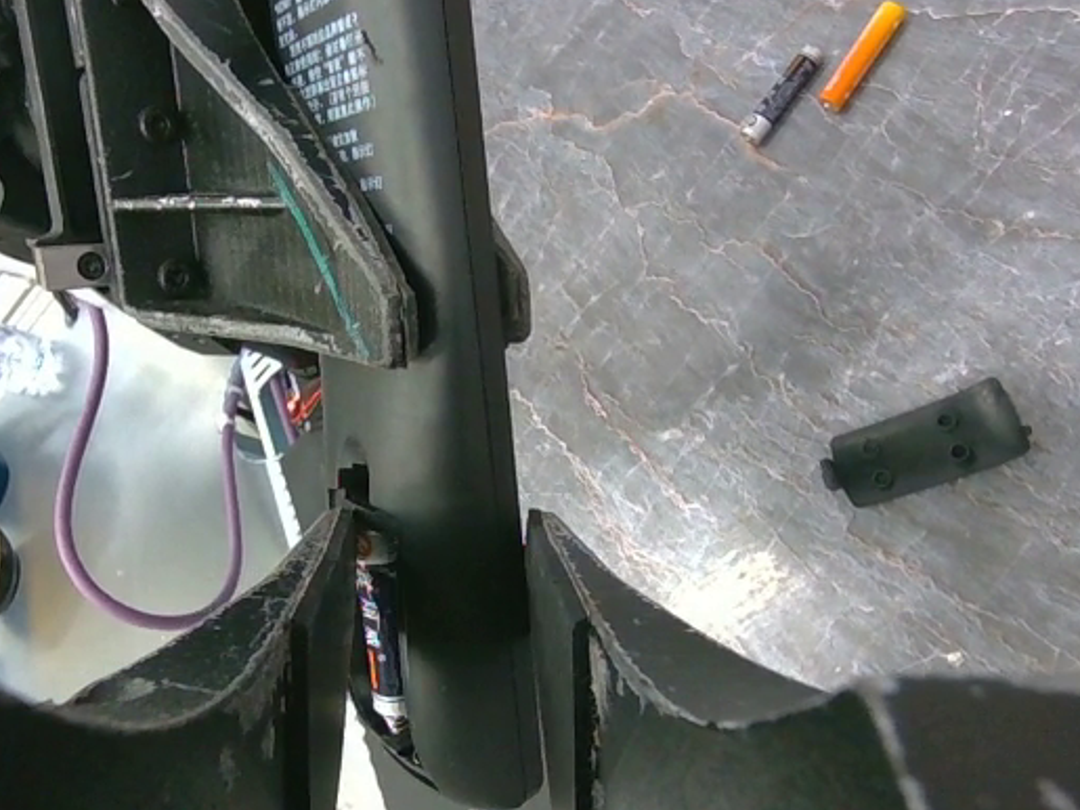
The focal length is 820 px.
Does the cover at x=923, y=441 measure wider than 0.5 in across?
yep
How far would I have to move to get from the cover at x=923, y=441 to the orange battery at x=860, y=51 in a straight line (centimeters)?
~15.8 cm
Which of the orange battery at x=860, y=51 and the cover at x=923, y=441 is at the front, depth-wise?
The cover is in front.
